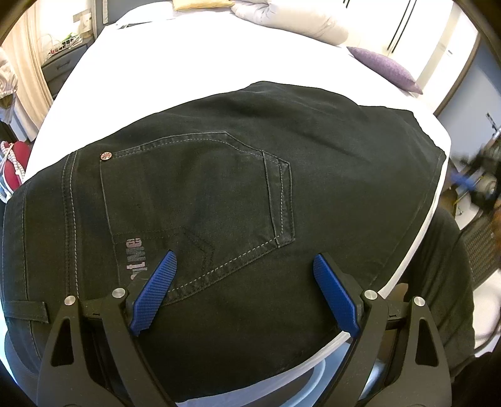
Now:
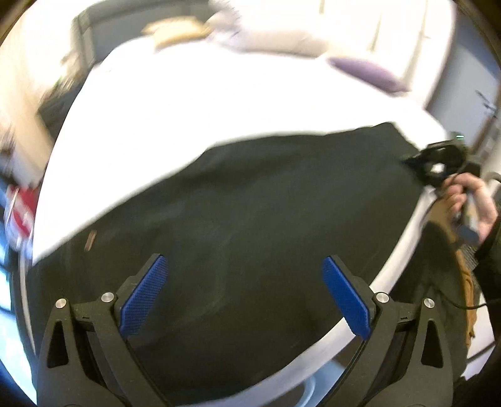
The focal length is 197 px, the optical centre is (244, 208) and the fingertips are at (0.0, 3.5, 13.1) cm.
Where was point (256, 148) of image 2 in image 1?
[300, 97]
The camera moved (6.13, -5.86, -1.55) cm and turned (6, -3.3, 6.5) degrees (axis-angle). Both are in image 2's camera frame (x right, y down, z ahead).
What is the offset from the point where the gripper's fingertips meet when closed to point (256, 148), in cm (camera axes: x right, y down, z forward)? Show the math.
In image 1: (300, 97)
Lens distortion: too large to triangulate
Depth by eye ≈ 28.1 cm
Right of the camera ≈ 1.8 cm
Down from the camera ≈ -8.7 cm
From the fingertips = (right, down, depth) − fingertips = (1.8, -8.7, 28.1) − (0.0, 3.5, 13.1) = (1.8, -12.2, 15.0) cm
Between the fingers? no
